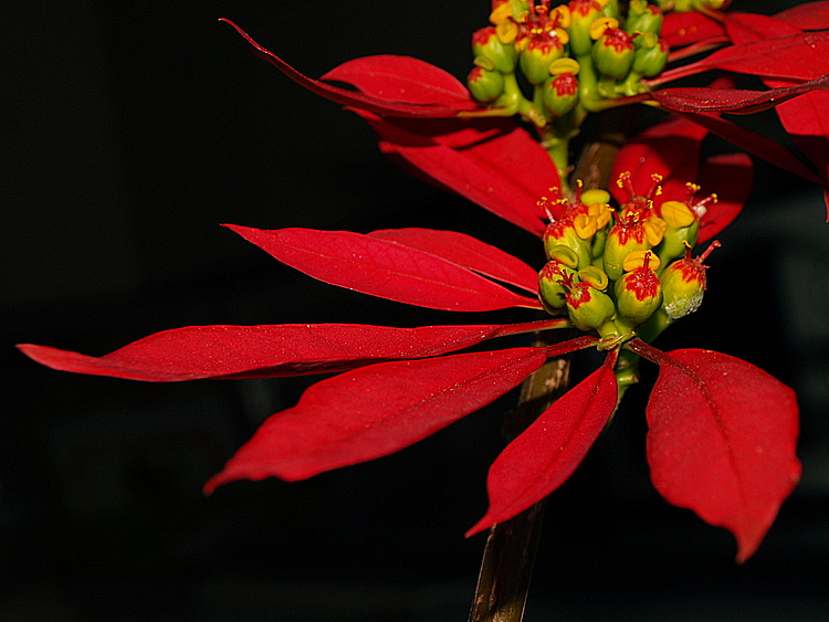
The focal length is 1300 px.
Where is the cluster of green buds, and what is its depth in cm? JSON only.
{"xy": [622, 260], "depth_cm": 19.8}
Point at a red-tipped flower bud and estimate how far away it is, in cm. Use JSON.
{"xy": [639, 287], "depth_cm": 18.7}
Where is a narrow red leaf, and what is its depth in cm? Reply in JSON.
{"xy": [270, 350], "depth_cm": 16.8}
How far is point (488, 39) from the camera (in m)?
0.221
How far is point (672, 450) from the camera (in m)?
0.154
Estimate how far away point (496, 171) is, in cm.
22.1
